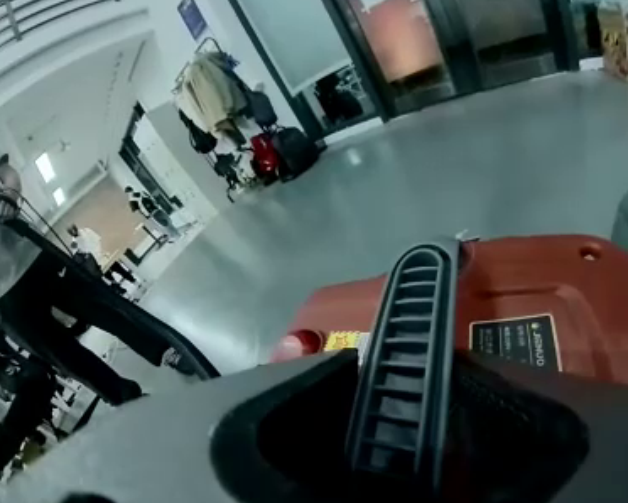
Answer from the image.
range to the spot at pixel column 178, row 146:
3.35 m
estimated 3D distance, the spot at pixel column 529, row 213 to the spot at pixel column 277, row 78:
2.84 m
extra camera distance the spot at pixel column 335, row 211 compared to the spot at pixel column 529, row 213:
0.81 m
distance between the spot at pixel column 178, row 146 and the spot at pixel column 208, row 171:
0.54 m
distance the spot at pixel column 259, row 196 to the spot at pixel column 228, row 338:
1.88 m
